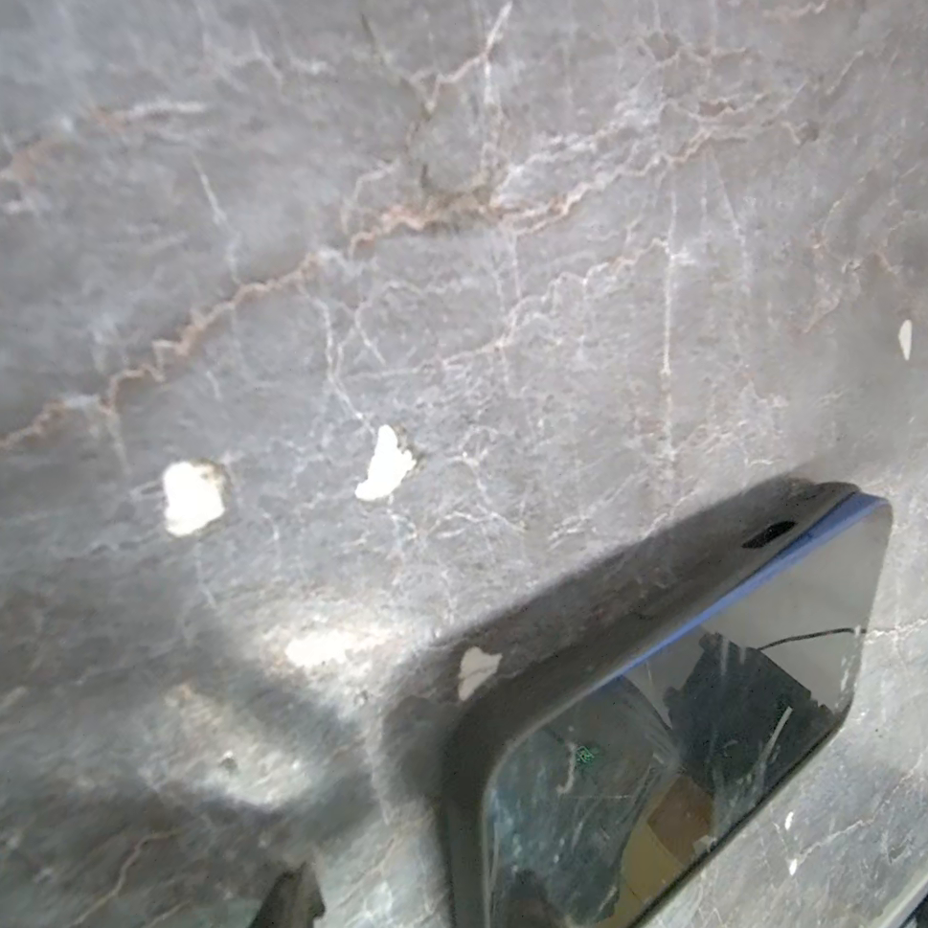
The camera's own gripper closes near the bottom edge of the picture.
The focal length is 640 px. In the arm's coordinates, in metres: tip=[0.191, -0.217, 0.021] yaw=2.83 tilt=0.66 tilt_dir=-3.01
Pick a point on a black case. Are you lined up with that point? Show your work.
Black case: pixel (464, 861)
Where the gripper would land if lowered straight down: (344, 844)
Error right in the picture ≈ 0.020 m
Error up in the picture ≈ -0.006 m
Picture right, in the arm's axes = (cos(yaw), sin(yaw)) = (cos(2.83), sin(2.83)) = (-0.952, 0.307)
Picture up, in the arm's axes = (-sin(yaw), cos(yaw)) = (-0.307, -0.952)
Move = error right * picture right + error up * picture up = 0.020 * (-0.952, 0.307) + (-0.006) * (-0.307, -0.952) = (-0.017, 0.012) m
Target = tip + move = (0.191, -0.217) + (-0.017, 0.012) = (0.174, -0.205) m
Distance to move = sqrt((-0.017)^2 + 0.012^2) = 0.021 m
Lined up (within 0.02 m)? 0.021 >= 0.02, so no
